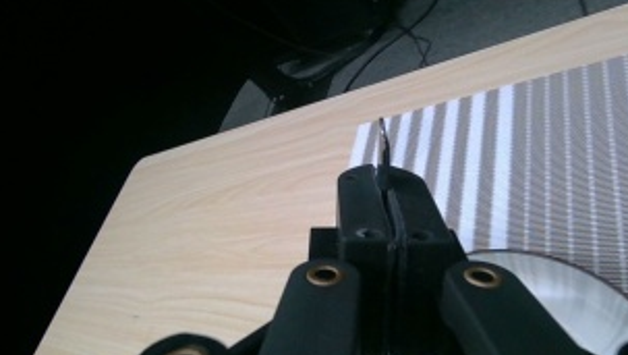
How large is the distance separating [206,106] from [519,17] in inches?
43.19

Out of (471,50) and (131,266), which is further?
(471,50)

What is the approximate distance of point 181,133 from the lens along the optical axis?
157.3cm

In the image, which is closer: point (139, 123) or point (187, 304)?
point (187, 304)

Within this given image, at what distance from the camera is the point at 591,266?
245 millimetres

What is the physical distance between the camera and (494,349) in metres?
0.06

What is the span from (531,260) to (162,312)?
0.39 metres

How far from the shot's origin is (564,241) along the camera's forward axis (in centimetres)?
26.1

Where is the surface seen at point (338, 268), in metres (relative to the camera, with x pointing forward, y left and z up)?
(0.074, -0.004, -0.015)

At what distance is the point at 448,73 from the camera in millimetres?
401

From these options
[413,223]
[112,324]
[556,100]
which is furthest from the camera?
[112,324]

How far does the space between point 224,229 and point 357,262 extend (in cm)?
43.5

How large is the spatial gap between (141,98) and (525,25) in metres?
1.21

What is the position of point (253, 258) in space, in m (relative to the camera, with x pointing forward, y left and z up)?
(0.440, 0.058, -0.078)

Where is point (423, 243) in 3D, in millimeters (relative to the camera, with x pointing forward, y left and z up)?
(79, -19, -12)

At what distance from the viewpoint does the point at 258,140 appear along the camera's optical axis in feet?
1.83

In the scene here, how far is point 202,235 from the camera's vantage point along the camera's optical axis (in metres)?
0.52

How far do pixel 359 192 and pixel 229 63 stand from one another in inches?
67.28

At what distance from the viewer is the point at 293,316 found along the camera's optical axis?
2.47 inches

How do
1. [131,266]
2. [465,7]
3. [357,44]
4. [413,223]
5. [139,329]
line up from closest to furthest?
[413,223] → [139,329] → [131,266] → [465,7] → [357,44]

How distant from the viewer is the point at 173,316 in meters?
0.48

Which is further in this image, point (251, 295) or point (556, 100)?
point (251, 295)

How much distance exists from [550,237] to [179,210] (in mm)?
454
